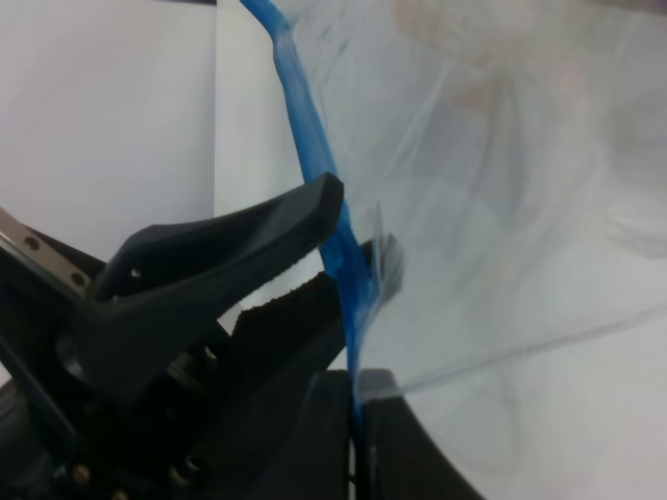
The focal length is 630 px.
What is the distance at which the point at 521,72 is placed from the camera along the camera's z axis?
11.89 inches

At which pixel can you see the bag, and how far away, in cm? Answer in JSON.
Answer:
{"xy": [500, 208], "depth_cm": 31.1}

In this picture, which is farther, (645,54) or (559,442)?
(559,442)

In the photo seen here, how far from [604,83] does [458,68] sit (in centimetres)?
9.1

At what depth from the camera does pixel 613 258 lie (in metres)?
0.266

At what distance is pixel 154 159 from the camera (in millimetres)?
821

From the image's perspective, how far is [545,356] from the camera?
0.992 feet

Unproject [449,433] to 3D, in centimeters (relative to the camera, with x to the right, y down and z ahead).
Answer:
(6.8, 11.0, 38.3)

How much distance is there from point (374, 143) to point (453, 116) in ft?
0.235

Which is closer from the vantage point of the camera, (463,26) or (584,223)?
(584,223)

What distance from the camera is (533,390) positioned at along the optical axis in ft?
1.034

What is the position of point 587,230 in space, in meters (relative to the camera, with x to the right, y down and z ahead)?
(0.106, -0.008, 0.271)

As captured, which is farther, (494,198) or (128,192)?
(128,192)

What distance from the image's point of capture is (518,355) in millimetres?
315

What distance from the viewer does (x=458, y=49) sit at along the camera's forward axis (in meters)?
0.340

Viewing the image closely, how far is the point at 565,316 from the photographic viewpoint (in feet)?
0.943

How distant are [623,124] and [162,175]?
0.673m

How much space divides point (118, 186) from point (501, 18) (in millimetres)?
628
